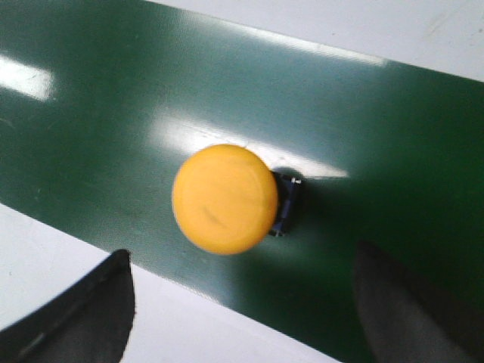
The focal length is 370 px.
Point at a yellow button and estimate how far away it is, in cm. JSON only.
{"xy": [224, 197], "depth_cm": 12.7}
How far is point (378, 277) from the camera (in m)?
0.097
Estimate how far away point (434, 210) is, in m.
0.177
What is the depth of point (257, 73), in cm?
20.2
